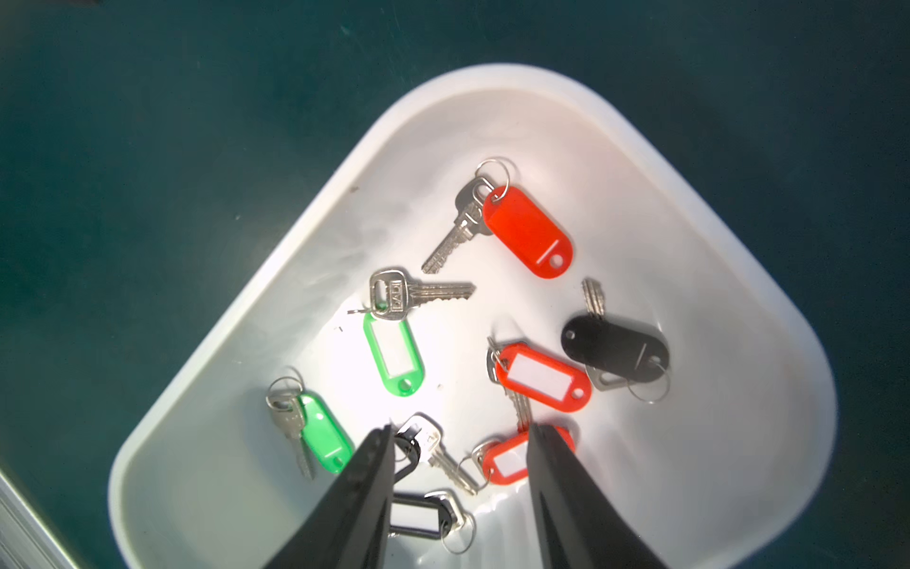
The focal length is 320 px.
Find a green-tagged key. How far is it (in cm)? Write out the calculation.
Pixel: (390, 338)
Endpoints: (383, 320), (409, 395)
Apparent size = sqrt((409 - 383)^2 + (395 - 320)^2) = 79 px
Physical size ≈ 4.1 cm
Depth = focal length * physical size / apparent size = 320 * 4.1 / 79 = 16.6 cm
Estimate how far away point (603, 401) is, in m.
0.158
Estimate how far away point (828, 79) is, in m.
0.130
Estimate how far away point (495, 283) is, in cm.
15.8
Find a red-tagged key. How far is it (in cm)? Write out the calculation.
Pixel: (538, 376)
Endpoints: (498, 358), (589, 399)
Apparent size = sqrt((589 - 498)^2 + (399 - 358)^2) = 100 px
Physical size ≈ 4.9 cm
Depth = focal length * physical size / apparent size = 320 * 4.9 / 100 = 15.7 cm
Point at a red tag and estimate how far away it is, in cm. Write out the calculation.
Pixel: (516, 220)
Endpoints: (489, 194), (565, 270)
Apparent size = sqrt((565 - 489)^2 + (270 - 194)^2) = 107 px
Physical size ≈ 4.9 cm
Depth = focal length * physical size / apparent size = 320 * 4.9 / 107 = 14.7 cm
